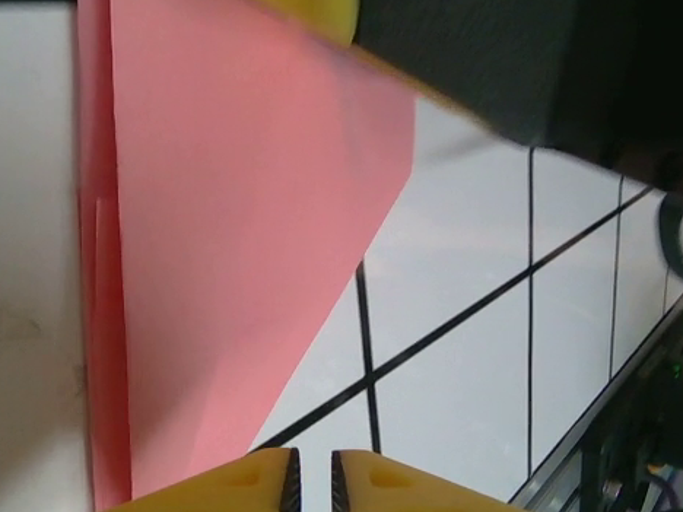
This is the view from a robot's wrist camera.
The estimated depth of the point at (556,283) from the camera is 25.5 centimeters.
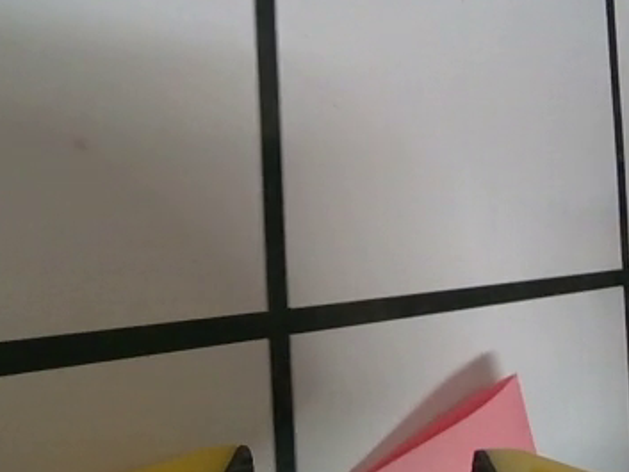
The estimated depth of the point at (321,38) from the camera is 11.3 centimeters.
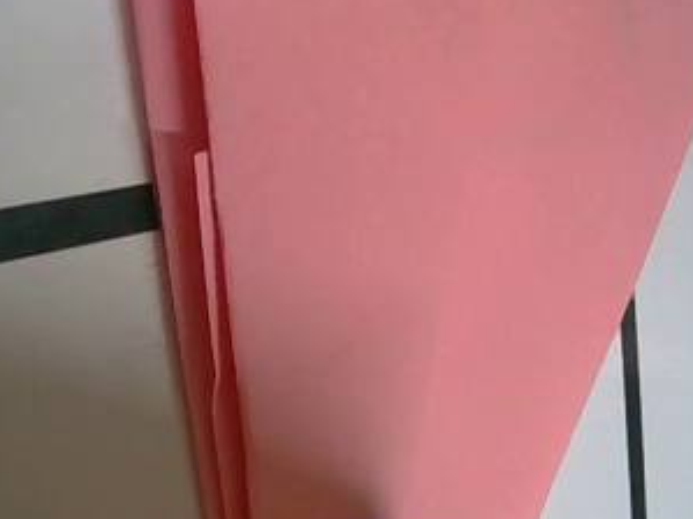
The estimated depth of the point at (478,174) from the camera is 10.2 centimeters.
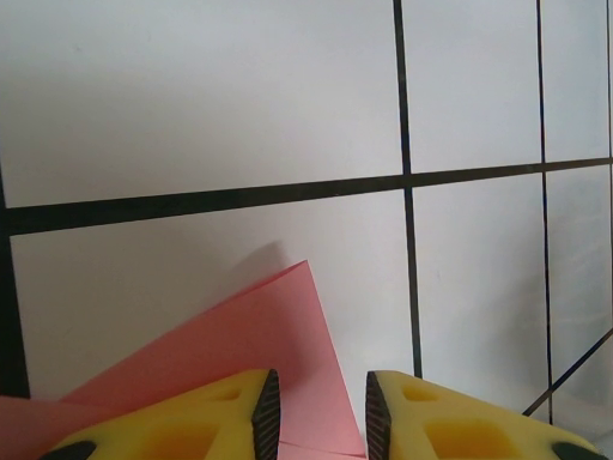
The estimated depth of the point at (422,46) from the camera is 13.7 centimeters.
